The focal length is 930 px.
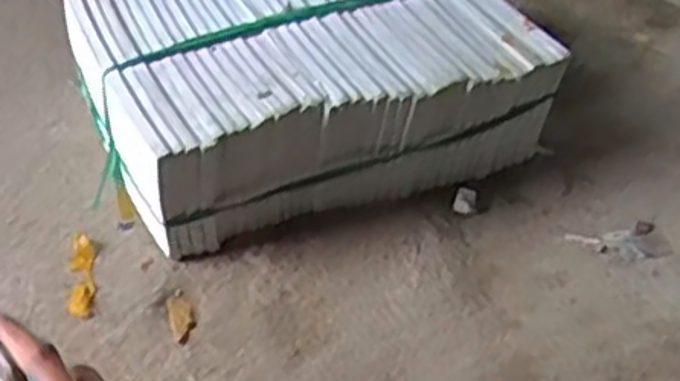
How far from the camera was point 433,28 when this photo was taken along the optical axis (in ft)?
3.018

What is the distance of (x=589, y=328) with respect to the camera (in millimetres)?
845

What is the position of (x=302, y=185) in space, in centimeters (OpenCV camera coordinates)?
(-3.4, -0.5, 85.2)

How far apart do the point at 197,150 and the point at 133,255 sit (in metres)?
0.140

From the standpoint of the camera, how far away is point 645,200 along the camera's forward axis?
3.164 feet

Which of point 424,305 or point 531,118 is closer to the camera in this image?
point 424,305

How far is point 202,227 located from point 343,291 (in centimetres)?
13.9

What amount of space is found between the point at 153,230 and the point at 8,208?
13.8cm

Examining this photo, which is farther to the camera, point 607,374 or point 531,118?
point 531,118

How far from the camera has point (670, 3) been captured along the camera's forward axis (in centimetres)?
127.1

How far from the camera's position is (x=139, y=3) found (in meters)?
0.894

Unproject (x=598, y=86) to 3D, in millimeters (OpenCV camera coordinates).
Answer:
(315, -128, 1145)

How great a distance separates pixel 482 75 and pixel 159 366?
0.394 metres

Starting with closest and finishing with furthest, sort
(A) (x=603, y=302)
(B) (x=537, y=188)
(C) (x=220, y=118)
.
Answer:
1. (C) (x=220, y=118)
2. (A) (x=603, y=302)
3. (B) (x=537, y=188)

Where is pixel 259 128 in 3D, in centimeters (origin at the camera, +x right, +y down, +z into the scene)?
(-6.8, -5.3, 79.1)

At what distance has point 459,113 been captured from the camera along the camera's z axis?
885 millimetres

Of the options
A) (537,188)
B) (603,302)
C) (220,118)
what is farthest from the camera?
(537,188)

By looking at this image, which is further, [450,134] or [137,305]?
[450,134]

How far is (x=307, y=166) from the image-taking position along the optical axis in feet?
2.758

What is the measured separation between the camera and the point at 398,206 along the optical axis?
2.979ft

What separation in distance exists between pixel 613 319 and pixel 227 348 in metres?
0.348

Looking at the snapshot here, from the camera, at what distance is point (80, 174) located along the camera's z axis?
0.920 meters

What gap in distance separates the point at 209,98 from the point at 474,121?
264 mm
